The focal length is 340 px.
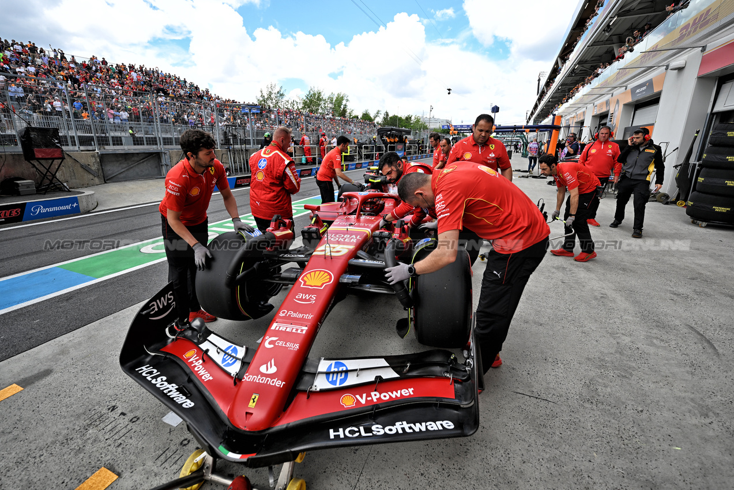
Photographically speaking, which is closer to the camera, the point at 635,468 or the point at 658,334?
the point at 635,468

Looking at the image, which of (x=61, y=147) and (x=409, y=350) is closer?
(x=409, y=350)

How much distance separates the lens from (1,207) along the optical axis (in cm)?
654

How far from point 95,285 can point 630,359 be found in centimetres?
566

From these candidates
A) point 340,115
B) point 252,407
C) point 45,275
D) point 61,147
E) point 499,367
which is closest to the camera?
point 252,407

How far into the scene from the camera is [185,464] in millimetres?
1777

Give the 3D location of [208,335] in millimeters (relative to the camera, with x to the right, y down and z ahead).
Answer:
(-1090, 620, 2303)

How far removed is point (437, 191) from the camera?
2.14 m

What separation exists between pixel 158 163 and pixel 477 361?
13.8m

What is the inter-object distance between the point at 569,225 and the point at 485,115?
2127 mm

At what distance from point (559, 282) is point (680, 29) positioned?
1093 centimetres

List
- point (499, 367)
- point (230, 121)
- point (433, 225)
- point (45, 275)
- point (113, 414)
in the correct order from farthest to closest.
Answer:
1. point (230, 121)
2. point (45, 275)
3. point (433, 225)
4. point (499, 367)
5. point (113, 414)

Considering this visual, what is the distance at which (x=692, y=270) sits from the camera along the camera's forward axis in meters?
4.71

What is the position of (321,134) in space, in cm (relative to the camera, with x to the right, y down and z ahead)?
(-267, -647, 1962)

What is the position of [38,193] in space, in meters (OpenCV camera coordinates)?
(-8.38, -1.32, 8.56)

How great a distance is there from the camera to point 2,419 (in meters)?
2.11

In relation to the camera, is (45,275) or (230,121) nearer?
(45,275)

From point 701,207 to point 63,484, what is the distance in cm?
995

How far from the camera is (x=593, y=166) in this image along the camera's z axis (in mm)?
6379

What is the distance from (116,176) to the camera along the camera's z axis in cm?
1102

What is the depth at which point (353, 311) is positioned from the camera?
3.63 m

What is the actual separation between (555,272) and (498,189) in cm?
324

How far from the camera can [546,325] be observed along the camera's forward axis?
3.33 meters
